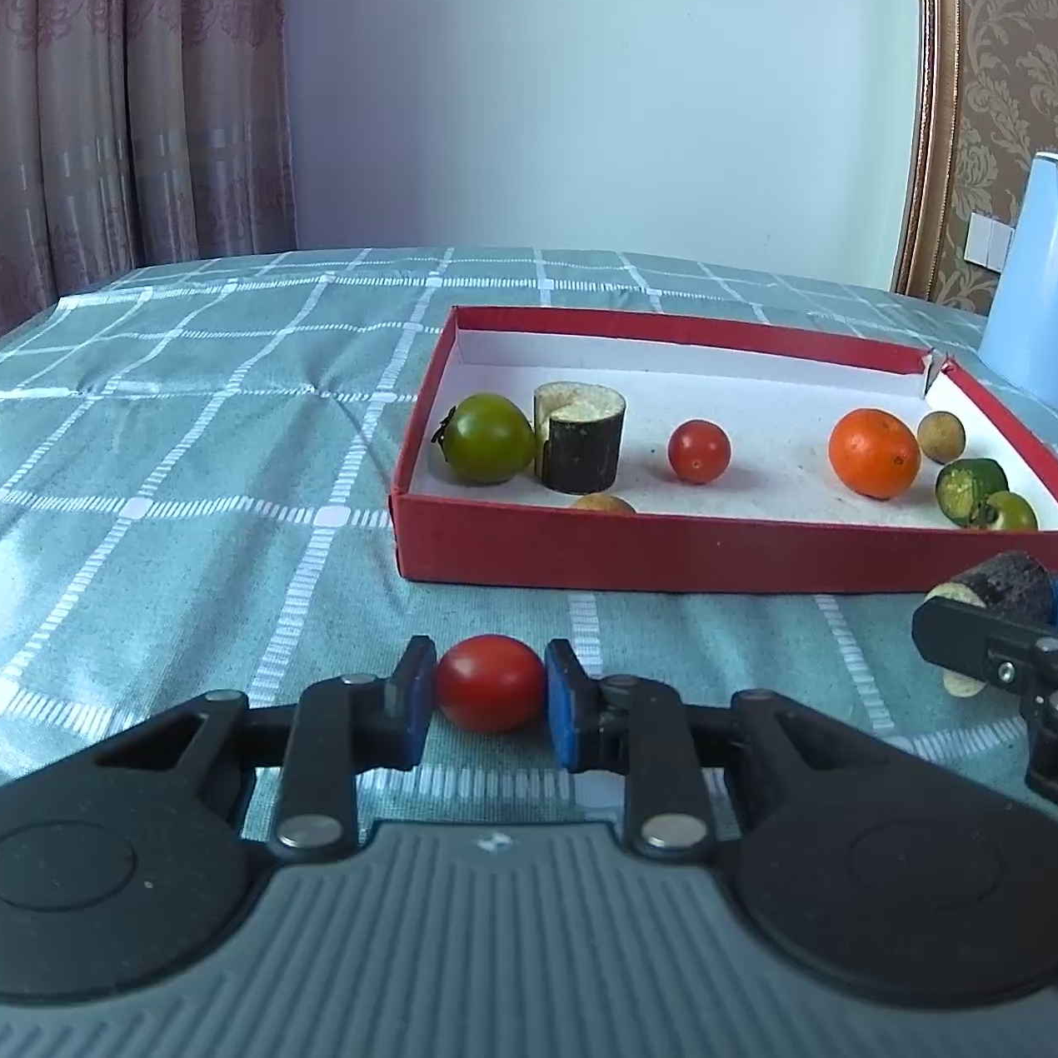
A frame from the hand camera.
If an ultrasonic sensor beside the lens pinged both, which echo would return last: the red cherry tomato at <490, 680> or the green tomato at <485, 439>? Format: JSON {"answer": "the green tomato"}
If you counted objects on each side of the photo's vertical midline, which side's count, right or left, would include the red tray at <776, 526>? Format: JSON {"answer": "right"}
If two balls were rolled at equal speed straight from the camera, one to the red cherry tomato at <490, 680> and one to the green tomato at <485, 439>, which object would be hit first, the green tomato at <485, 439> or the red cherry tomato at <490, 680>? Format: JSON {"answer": "the red cherry tomato"}
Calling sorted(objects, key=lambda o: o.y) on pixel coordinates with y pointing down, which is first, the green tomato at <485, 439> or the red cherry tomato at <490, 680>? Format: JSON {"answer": "the green tomato"}
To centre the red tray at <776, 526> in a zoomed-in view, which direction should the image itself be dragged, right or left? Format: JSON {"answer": "left"}
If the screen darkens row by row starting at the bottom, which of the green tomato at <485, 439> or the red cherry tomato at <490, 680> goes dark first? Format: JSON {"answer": "the red cherry tomato"}
